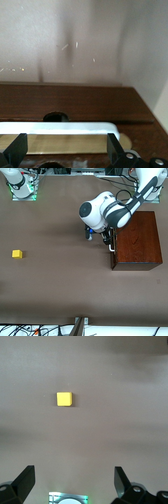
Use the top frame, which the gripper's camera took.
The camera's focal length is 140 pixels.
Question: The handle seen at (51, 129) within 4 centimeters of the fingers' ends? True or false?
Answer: True

